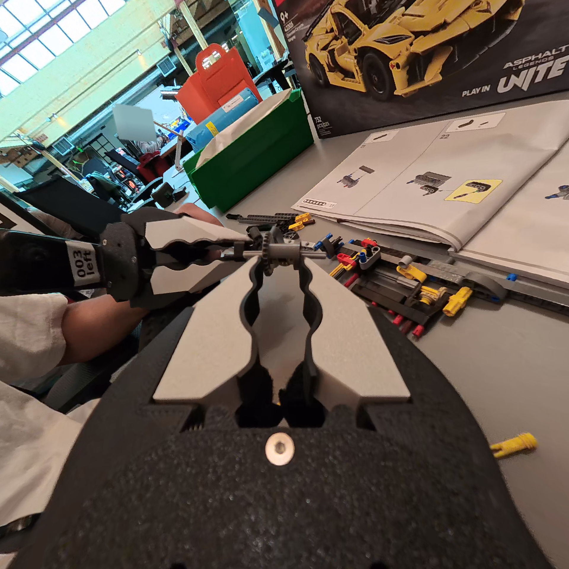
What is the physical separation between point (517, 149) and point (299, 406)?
30.1 centimetres

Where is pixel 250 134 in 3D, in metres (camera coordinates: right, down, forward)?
(-0.067, -0.296, 0.471)

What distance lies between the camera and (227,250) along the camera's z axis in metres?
0.418

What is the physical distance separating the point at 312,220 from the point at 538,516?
0.305 metres

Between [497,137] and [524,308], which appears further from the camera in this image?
[497,137]

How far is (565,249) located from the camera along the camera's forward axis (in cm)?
15.6

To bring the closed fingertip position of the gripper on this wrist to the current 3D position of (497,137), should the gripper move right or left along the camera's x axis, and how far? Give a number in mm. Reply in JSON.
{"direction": "right", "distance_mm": 220}

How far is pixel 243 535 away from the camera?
39 millimetres

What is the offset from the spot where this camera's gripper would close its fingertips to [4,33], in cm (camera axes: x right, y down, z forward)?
(-392.8, -349.5, 319.2)

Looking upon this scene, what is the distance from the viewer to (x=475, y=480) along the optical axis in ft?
0.158

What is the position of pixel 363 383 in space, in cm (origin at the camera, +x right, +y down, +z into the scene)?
(2.2, 2.8, 6.6)

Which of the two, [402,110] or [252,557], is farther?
[402,110]

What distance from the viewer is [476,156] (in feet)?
0.796

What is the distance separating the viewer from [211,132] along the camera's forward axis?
108.7 cm

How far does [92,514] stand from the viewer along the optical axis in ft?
0.135

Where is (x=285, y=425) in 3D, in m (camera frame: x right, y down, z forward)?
(0.001, 0.103, 0.174)

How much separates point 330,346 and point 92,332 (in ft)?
1.415

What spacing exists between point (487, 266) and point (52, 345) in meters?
0.528

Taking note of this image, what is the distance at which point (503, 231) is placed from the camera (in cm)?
18.5

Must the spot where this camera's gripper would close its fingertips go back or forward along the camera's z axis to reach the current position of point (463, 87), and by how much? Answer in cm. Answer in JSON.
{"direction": "forward", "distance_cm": 15.6}

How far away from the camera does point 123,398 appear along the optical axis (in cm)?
6.3

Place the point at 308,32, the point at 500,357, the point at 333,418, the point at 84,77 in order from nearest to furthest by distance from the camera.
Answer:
the point at 333,418 < the point at 500,357 < the point at 308,32 < the point at 84,77

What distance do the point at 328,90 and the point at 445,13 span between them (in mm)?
199

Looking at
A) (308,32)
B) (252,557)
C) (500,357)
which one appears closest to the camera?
(252,557)

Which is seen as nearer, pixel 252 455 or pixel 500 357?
pixel 252 455

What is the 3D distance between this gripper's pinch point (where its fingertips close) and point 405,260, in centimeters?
10.4

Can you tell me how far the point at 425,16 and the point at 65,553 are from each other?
1.588 ft
